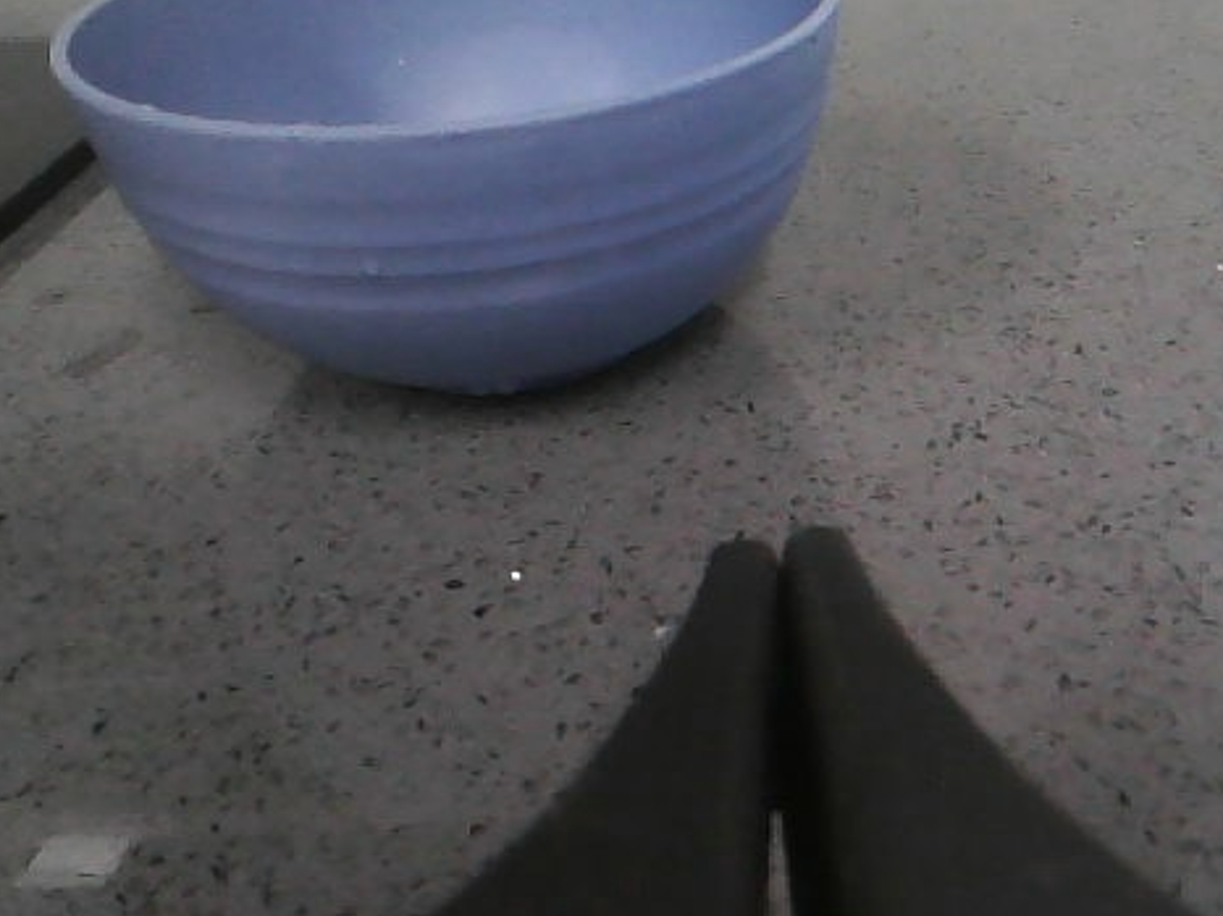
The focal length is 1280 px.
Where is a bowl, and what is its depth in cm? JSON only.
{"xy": [450, 140], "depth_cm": 19.2}
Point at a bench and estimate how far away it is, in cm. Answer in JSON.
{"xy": [1119, 339], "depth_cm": 27.3}
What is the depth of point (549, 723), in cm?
18.7
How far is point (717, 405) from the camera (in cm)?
25.5
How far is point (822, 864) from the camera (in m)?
0.08
